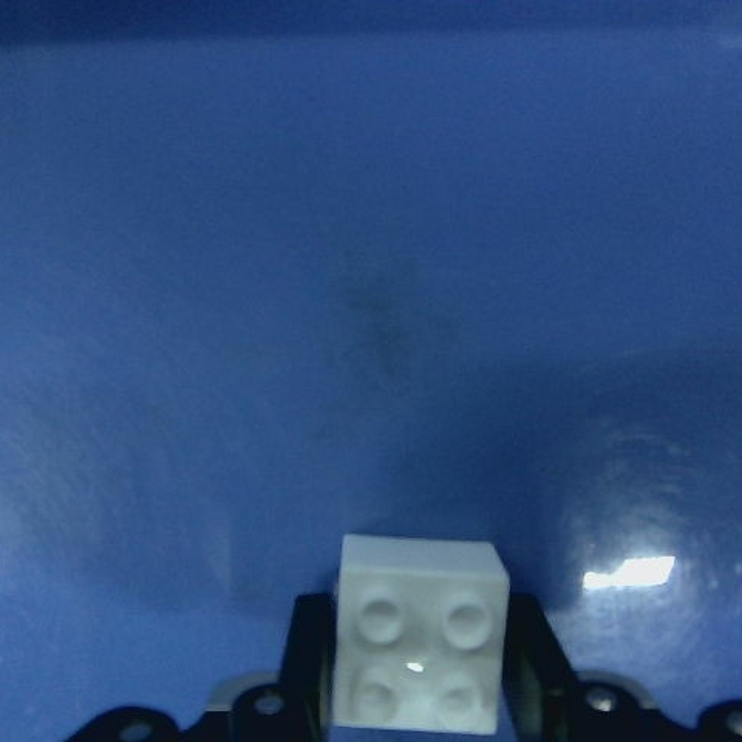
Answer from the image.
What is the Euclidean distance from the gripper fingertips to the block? About 2.1cm
